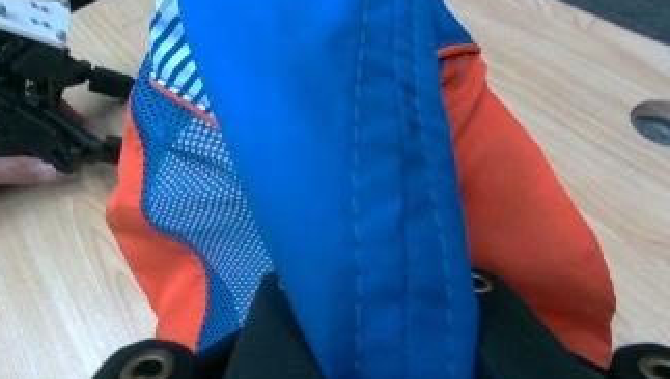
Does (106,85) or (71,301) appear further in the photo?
(106,85)

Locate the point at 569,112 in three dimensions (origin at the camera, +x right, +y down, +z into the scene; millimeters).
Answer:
(191, -63, 377)

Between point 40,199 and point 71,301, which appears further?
point 40,199

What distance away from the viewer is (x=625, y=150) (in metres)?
0.35

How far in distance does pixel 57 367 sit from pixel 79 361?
15 mm

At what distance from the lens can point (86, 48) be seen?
0.48m

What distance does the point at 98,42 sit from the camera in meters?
0.49

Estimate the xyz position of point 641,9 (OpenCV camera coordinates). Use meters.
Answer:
(0.942, -0.555, 1.429)

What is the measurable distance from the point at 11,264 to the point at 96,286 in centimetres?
7.8

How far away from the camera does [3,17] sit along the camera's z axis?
10.80 inches

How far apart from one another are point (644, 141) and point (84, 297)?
1.415 feet

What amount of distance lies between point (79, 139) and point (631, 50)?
471 millimetres

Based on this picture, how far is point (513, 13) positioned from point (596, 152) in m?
0.18

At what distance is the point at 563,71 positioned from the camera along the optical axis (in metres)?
0.40

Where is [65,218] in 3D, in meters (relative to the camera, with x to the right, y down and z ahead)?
(-0.218, 0.023, 0.351)

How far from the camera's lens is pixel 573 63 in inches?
16.13

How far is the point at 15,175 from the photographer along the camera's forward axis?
33.8 centimetres

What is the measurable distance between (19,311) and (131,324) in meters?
0.09

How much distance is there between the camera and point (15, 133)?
31.2cm

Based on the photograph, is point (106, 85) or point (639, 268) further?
point (106, 85)

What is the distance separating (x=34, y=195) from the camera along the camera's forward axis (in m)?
0.37

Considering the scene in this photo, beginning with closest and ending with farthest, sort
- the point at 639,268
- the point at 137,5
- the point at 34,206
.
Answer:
the point at 639,268 → the point at 34,206 → the point at 137,5

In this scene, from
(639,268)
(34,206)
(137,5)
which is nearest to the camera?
(639,268)
